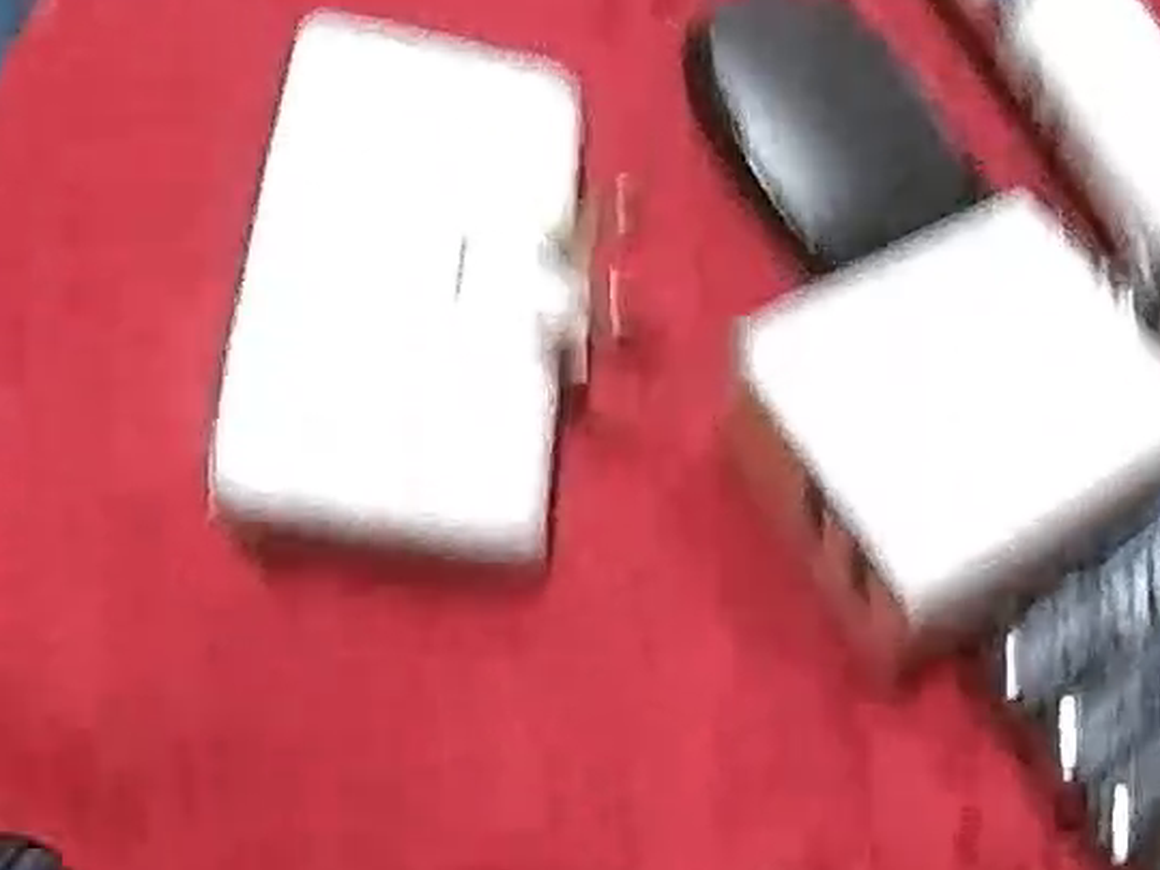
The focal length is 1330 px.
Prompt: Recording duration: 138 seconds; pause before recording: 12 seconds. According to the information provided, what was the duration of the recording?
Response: 138 seconds

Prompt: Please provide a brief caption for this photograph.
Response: Assorted objects on a flat surface

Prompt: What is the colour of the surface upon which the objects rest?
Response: Red

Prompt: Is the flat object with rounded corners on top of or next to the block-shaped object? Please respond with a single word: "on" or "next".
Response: Next

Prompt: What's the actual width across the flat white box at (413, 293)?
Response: 1.8 inches

